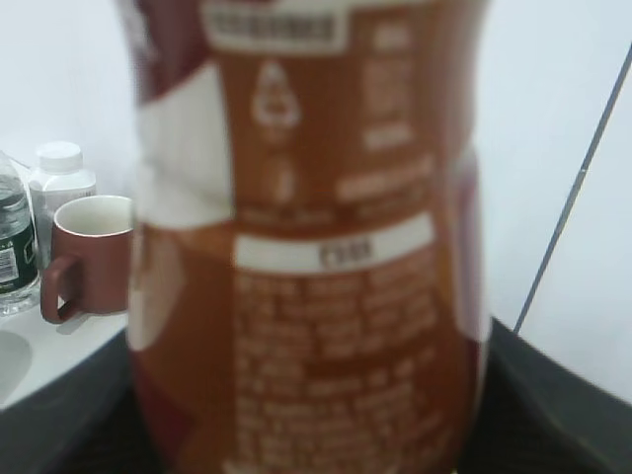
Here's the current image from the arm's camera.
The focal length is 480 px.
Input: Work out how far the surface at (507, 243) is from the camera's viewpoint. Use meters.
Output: 0.468 meters
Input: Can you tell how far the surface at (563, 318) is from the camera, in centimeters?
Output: 47.4 centimeters
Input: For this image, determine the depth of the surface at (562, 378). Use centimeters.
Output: 7.8 centimeters
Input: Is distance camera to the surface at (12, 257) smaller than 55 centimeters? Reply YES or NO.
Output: YES
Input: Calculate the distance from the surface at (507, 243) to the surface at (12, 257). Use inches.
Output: 17.2 inches
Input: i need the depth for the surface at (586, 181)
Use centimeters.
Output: 41.8 centimeters
